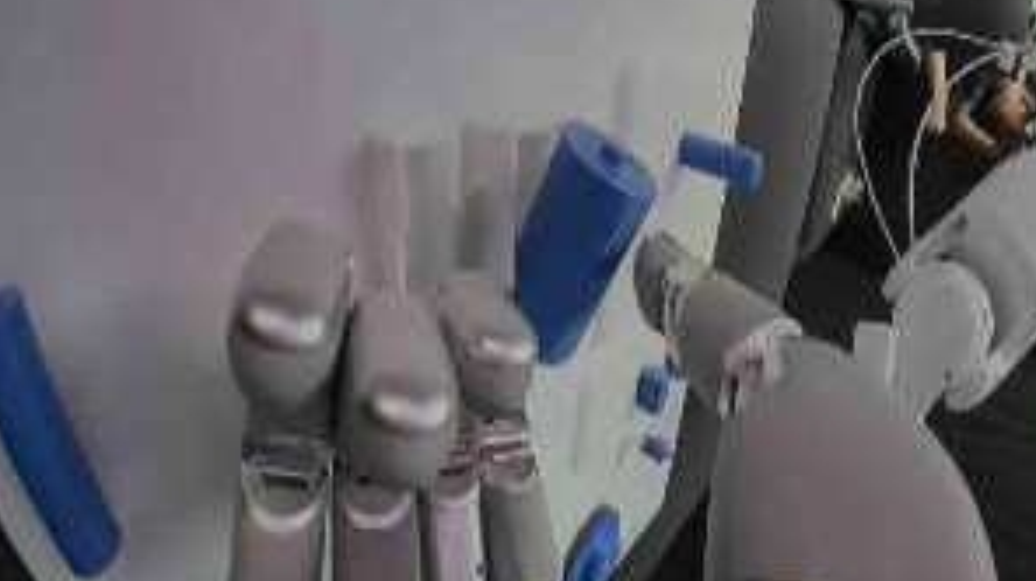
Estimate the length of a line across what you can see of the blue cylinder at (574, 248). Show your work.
Real size ≈ 3.4 cm
Edge pixels: (523, 223), (617, 270)
Size in pixels = √((617 − 523)² + (270 − 223)²) = 105 px
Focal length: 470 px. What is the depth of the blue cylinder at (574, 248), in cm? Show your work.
Distance = focal length × real size / size in pixels = 470 × 3.4 / 105 = 15.2 cm
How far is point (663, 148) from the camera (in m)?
0.23
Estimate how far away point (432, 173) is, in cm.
13.2
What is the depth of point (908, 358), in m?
0.30
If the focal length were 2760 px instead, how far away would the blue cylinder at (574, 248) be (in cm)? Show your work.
Distance = focal length × real size / size in pixels = 2760 × 3.4 / 105 = 89.4 cm
